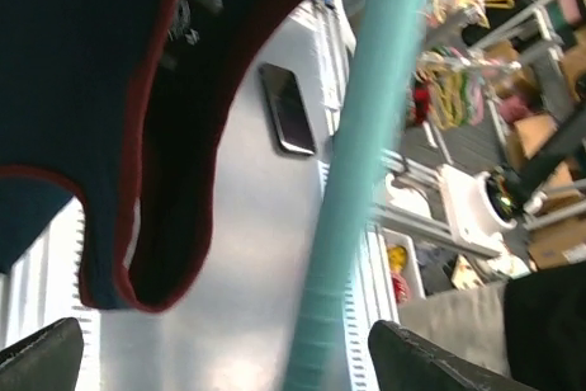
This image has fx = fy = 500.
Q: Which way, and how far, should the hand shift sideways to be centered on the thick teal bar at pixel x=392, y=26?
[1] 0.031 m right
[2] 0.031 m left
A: [1] 0.031 m right
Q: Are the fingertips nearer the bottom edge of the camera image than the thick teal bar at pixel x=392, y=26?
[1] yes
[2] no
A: [1] yes
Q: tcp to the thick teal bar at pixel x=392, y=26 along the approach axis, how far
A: 0.009 m.
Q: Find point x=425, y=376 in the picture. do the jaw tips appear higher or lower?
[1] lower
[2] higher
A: [2] higher
